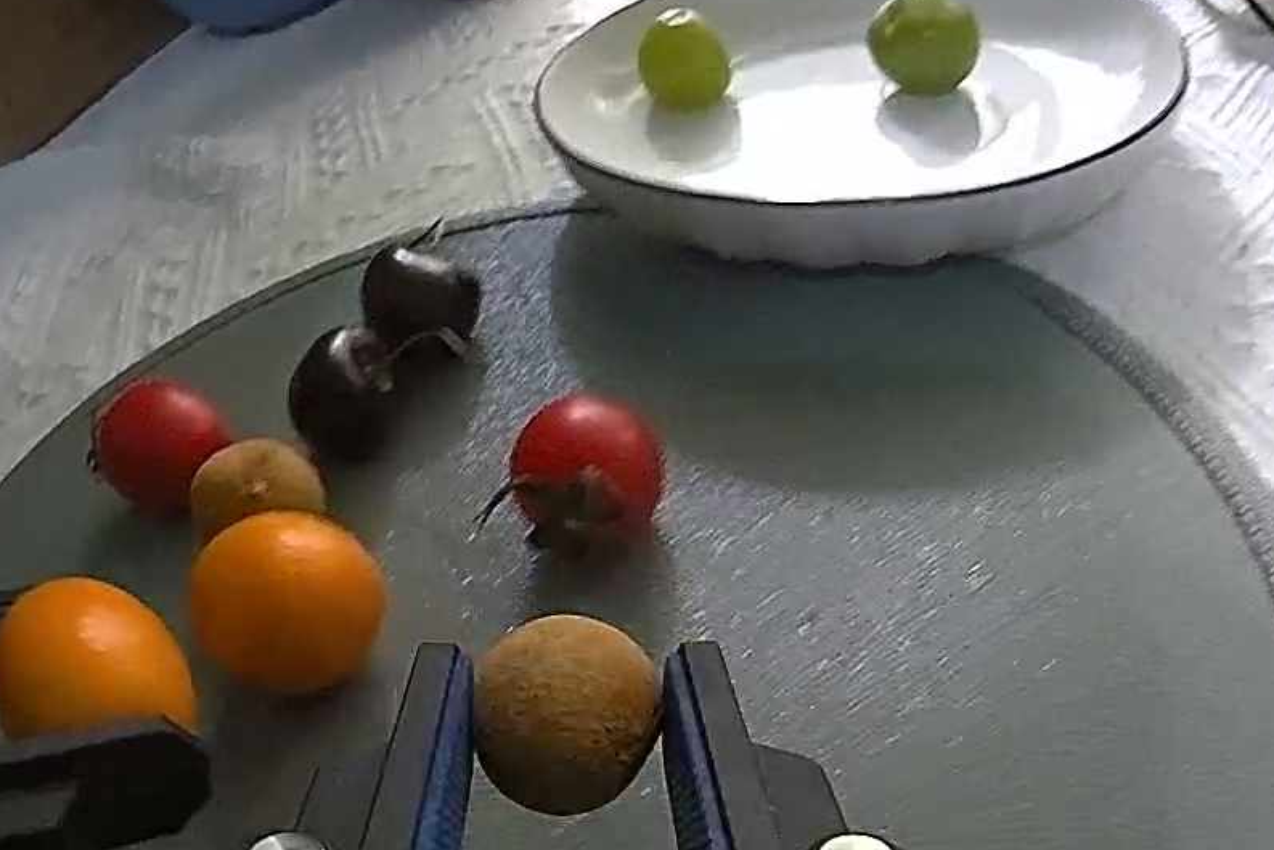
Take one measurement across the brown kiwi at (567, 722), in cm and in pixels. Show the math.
Real span ≈ 2.5 cm
Edge pixels: (567, 614), (567, 817)
Apparent span = 817 - 614 = 203 px
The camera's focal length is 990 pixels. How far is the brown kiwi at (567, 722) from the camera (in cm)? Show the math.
Depth = focal length · real span / apparent span = 990 · 2.5 / 203 = 12.2 cm
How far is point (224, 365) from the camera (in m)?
0.265
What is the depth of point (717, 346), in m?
0.216
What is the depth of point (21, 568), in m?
0.224
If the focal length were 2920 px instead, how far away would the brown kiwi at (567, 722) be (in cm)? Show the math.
Depth = focal length · real span / apparent span = 2920 · 2.5 / 203 = 36.0 cm
